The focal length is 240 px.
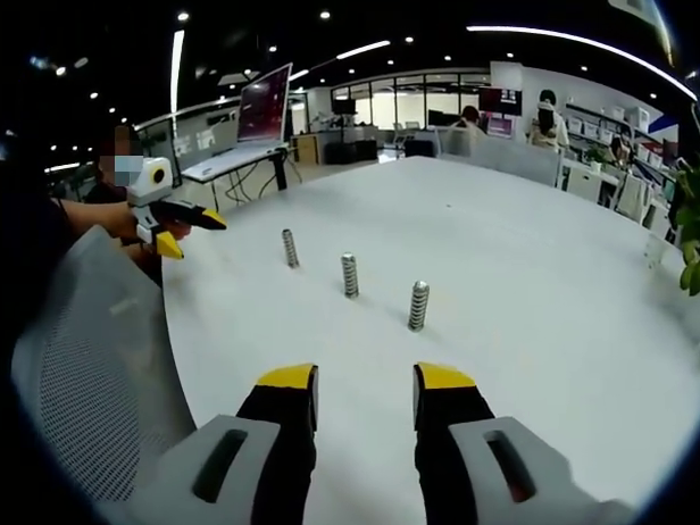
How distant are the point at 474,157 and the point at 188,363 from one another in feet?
4.166

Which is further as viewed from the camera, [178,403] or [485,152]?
[485,152]

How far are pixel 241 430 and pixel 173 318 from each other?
312mm

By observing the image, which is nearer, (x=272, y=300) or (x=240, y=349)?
(x=240, y=349)

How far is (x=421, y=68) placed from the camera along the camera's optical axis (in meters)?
4.353

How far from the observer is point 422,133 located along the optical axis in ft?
14.445

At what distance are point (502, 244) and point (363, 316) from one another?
28.5cm

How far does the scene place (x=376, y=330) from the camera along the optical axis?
24.4 cm

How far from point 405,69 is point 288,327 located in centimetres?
667.4

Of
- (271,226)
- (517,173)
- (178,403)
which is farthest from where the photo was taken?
(517,173)

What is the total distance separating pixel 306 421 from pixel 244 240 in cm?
44.8

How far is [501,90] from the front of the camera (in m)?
2.078

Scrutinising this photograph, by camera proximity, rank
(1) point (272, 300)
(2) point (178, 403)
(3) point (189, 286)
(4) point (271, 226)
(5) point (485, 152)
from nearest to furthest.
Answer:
(2) point (178, 403) < (1) point (272, 300) < (3) point (189, 286) < (4) point (271, 226) < (5) point (485, 152)

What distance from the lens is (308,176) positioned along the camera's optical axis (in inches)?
157.47

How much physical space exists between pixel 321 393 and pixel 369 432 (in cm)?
5.5

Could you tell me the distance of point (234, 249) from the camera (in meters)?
0.428

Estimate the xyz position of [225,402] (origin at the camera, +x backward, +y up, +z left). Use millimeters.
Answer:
(-174, -131, 117)

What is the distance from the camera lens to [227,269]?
0.369 m

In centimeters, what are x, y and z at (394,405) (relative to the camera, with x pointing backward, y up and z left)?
(-17.1, -11.8, -3.6)

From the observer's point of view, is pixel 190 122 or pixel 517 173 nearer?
pixel 517 173

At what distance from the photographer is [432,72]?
4303 mm

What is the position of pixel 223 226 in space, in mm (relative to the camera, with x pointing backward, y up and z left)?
(-310, 51, 182)

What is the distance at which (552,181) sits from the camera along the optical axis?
0.730m
